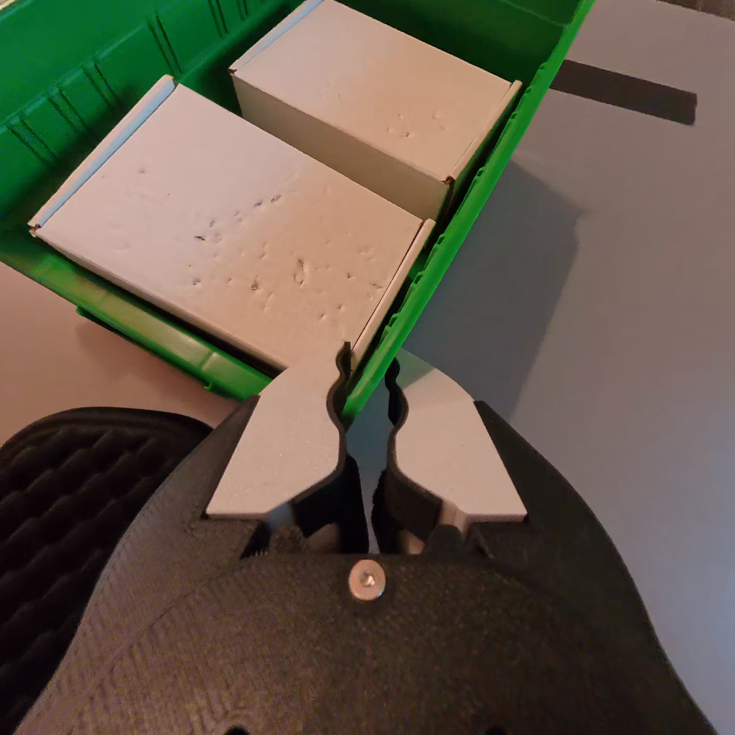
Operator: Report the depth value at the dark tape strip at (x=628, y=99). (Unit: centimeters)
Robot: ~29 cm
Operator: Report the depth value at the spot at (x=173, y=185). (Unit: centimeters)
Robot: ~15 cm
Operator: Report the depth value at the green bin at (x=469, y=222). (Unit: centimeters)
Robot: ~12 cm
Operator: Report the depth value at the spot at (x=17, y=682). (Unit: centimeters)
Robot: ~13 cm
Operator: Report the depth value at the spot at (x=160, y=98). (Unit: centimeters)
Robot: ~16 cm
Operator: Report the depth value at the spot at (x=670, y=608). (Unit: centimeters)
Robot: ~17 cm
